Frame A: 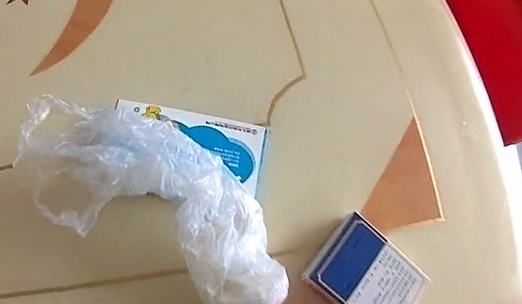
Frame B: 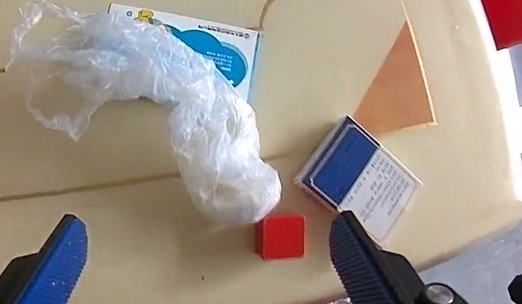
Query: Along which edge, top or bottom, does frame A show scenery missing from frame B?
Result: Top.
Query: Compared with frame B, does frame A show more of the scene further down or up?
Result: Up.
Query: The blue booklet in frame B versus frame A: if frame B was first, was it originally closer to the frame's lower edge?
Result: No.
